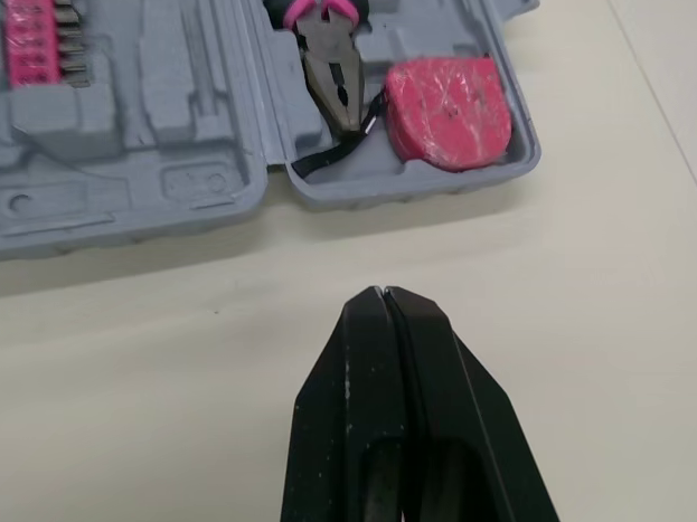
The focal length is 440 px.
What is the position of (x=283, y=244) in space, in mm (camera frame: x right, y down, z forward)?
(-27, -7, 182)

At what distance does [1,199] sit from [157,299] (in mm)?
63

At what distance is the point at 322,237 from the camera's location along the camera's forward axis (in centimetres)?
18.9

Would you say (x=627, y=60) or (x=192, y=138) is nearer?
(x=192, y=138)

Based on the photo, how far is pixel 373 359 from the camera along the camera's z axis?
67 mm

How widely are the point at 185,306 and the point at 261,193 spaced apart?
52mm

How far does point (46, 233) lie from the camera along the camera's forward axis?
146mm

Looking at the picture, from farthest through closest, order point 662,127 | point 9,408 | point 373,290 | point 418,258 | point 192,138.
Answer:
point 662,127 > point 418,258 > point 192,138 > point 9,408 > point 373,290

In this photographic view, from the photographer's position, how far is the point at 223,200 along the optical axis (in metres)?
0.163

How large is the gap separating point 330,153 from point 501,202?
0.314ft

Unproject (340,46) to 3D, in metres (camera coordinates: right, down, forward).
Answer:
(-0.004, -0.098, 0.200)

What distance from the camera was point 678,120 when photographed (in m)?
0.285

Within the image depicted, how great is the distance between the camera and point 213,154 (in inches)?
6.97

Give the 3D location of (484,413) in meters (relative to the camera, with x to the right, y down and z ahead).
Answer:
(0.019, 0.022, 0.061)

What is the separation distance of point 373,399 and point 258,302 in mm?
120

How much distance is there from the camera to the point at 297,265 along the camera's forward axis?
18.2 centimetres

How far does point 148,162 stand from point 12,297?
0.218 feet

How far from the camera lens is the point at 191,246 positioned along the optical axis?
0.555 ft

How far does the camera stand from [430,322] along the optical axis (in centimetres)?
7.3

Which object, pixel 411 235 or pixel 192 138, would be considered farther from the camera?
pixel 411 235

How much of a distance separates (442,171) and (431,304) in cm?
12.6

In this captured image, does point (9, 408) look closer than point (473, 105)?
Yes

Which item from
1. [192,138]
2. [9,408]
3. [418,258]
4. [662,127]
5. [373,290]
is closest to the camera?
[373,290]
